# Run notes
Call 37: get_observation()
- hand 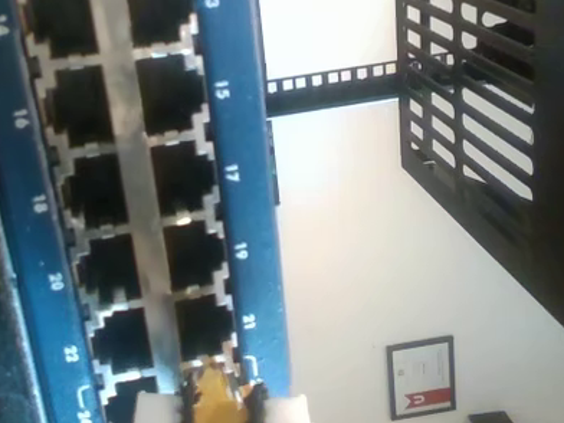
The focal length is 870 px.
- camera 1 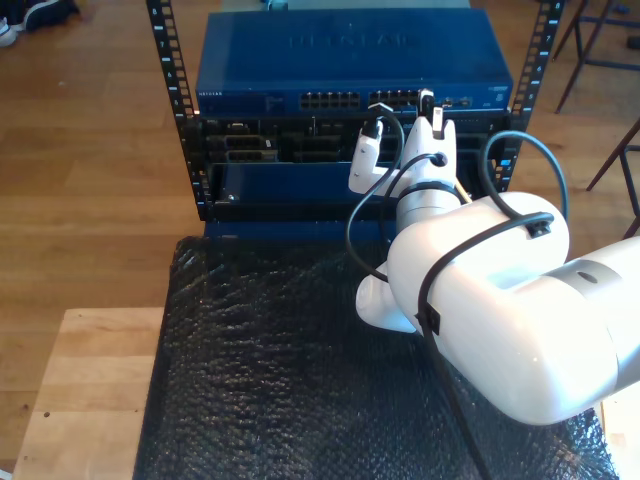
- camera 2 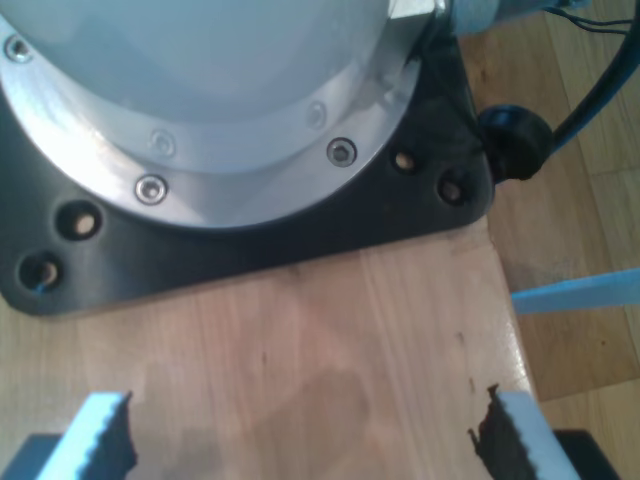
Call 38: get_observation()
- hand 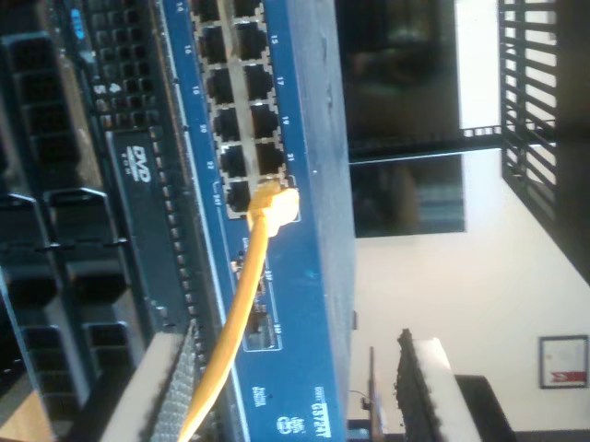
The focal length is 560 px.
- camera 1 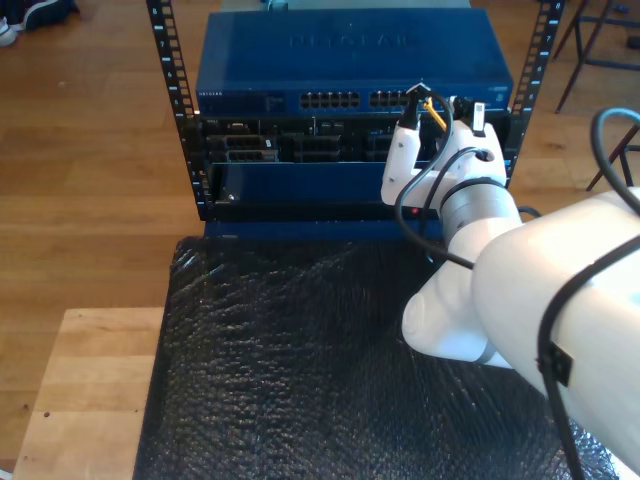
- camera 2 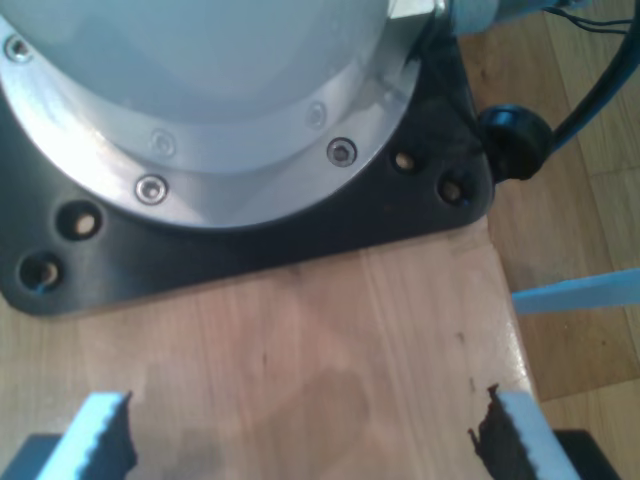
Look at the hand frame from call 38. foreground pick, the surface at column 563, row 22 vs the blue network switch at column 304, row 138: the blue network switch at column 304, row 138
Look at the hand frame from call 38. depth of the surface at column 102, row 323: 0.2 m
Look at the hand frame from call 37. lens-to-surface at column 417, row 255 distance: 3.8 m
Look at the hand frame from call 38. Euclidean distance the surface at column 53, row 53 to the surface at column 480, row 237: 3.4 m
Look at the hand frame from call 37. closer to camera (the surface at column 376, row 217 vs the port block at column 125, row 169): the port block at column 125, row 169
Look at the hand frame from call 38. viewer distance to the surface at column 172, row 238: 0.2 m
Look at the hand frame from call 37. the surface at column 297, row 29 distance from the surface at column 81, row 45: 2.9 m
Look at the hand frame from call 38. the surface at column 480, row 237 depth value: 3.4 m
